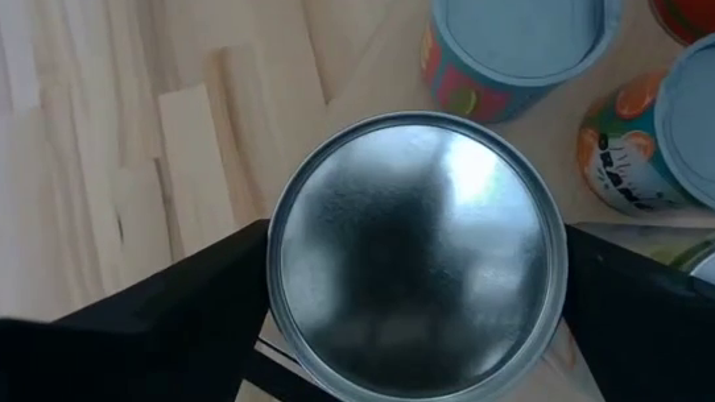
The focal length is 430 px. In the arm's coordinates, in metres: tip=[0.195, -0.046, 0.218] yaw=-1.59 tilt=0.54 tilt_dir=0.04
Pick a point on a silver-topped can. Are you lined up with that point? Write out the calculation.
Silver-topped can: at (416, 253)
Going straight down, the gripper lands at: (420, 245)
Error right in the image ≈ -0.001 m
Error up in the image ≈ -0.002 m
Image right, in the arm's axes = (cos(yaw), sin(yaw)) = (cos(-1.59), sin(-1.59)) = (-0.019, -1.000)
Image up, in the arm's axes = (-sin(yaw), cos(yaw)) = (1.000, -0.019)
Move = error right * image right + error up * image up = -0.001 * (-0.019, -1.000) + (-0.002) * (1.000, -0.019) = (-0.002, 0.001) m
Target = tip + move = (0.195, -0.046) + (-0.002, 0.001) = (0.193, -0.045) m
Distance to move = sqrt((-0.002)^2 + 0.001^2) = 0.002 m
Lined up (within 0.02 m)? 0.002 < 0.02, so yes
